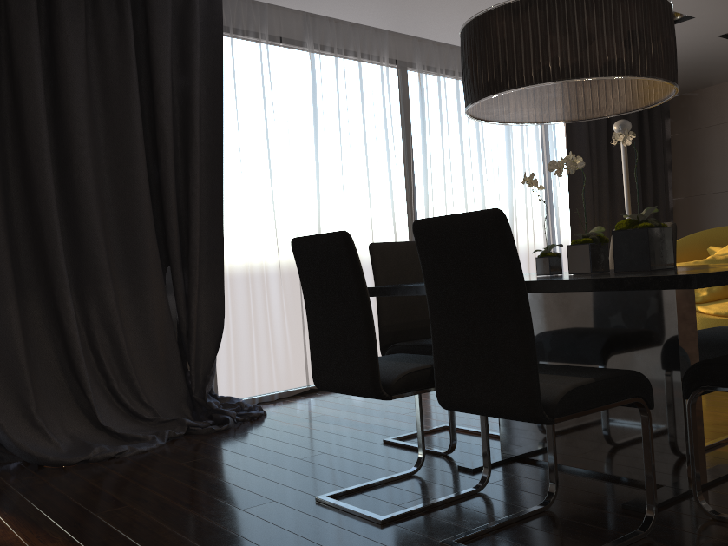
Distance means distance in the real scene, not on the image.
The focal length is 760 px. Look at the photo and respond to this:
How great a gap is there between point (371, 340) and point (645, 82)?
131 centimetres

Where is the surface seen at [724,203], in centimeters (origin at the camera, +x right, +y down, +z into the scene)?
(370, -71, 758)

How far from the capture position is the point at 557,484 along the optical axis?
2.51m

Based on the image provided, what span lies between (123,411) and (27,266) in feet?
2.99

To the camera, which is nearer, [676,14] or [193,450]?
[193,450]

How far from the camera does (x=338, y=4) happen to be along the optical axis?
15.7 feet

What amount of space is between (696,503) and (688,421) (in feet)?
0.83

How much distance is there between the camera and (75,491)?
128 inches

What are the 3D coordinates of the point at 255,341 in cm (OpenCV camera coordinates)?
(-71, 45, 512)

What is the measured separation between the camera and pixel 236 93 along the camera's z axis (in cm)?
504

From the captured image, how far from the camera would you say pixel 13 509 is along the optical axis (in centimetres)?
307

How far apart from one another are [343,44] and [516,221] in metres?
2.34

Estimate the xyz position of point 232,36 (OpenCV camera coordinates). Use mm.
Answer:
(-849, -1533, 5032)

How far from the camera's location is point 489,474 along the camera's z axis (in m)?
2.77

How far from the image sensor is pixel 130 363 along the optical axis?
4.30 m

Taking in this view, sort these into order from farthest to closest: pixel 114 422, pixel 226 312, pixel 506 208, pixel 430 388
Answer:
pixel 506 208
pixel 226 312
pixel 114 422
pixel 430 388

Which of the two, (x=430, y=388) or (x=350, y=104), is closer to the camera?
(x=430, y=388)

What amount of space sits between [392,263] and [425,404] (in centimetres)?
124

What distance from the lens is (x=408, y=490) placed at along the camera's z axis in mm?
2851

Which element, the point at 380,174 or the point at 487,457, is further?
the point at 380,174

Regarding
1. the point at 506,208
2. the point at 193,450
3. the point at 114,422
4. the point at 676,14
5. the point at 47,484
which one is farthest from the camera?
the point at 506,208

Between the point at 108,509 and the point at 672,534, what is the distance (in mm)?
2013

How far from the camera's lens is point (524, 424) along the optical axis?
3105 millimetres
